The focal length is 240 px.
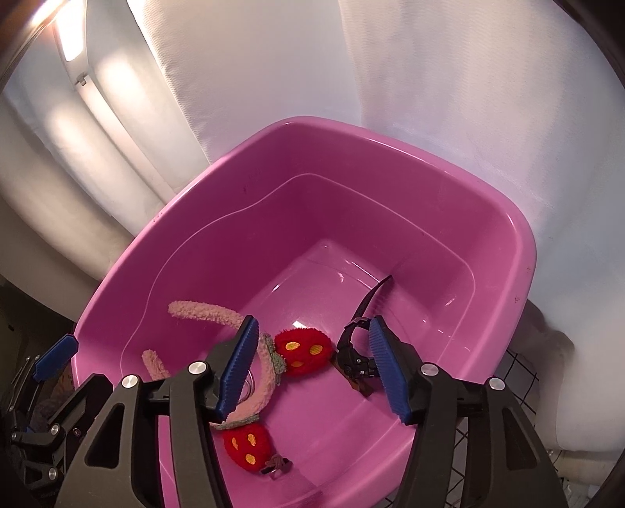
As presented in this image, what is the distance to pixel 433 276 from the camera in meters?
0.213

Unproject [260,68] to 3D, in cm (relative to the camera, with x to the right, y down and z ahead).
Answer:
(-4.5, -16.6, 14.9)

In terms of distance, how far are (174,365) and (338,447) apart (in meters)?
0.233

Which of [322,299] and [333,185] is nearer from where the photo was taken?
[333,185]

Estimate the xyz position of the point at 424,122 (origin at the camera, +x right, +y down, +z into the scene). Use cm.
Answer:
(7.4, -9.6, 12.8)

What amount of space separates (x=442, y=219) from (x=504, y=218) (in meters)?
0.056

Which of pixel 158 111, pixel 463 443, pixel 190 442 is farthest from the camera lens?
pixel 158 111

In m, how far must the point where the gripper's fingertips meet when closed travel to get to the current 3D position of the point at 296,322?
0.179

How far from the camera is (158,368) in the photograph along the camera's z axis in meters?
0.216

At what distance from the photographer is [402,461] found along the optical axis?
6.9 centimetres

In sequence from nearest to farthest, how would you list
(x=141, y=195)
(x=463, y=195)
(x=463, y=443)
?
(x=463, y=195), (x=463, y=443), (x=141, y=195)

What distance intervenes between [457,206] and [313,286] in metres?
0.218

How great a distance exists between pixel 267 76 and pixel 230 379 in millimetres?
221

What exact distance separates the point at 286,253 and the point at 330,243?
65 millimetres

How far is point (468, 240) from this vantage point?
0.148m

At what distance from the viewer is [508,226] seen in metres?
0.105

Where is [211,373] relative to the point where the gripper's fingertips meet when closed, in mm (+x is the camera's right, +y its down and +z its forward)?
(-38, 2, -54)

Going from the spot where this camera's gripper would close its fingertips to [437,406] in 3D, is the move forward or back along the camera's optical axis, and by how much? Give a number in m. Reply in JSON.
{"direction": "back", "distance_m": 0.073}

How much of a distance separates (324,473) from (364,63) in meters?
0.389

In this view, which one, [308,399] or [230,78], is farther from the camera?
[308,399]

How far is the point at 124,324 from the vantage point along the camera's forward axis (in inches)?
7.66

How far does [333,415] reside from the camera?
0.237 m

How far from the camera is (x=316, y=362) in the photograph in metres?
0.251

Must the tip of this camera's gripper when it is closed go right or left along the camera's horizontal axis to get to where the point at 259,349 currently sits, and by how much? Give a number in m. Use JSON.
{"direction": "left", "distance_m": 0.060}

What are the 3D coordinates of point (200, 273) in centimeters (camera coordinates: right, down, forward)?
(-12.4, 0.8, 24.3)

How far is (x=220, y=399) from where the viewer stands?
67 millimetres

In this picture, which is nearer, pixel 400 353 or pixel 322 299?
pixel 400 353
